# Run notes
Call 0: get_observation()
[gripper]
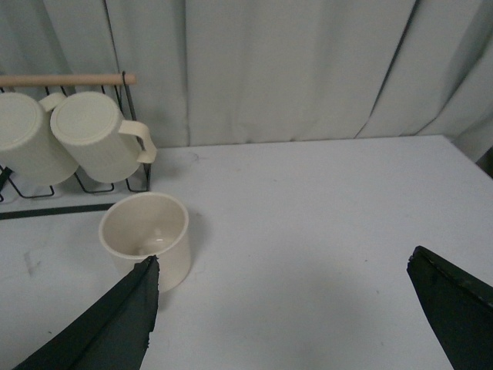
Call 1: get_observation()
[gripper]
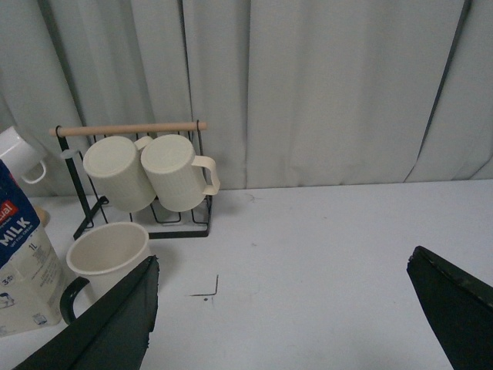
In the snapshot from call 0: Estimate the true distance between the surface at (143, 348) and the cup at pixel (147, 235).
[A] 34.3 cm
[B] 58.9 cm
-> [A]
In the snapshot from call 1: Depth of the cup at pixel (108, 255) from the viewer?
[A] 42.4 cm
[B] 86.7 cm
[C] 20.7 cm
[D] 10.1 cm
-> [A]
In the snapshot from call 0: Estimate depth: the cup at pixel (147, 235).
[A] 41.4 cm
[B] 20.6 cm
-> [A]
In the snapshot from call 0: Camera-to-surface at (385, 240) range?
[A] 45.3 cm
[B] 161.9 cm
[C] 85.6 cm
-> [A]
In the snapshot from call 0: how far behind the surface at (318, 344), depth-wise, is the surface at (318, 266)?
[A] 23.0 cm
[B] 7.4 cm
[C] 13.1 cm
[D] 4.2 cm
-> [B]
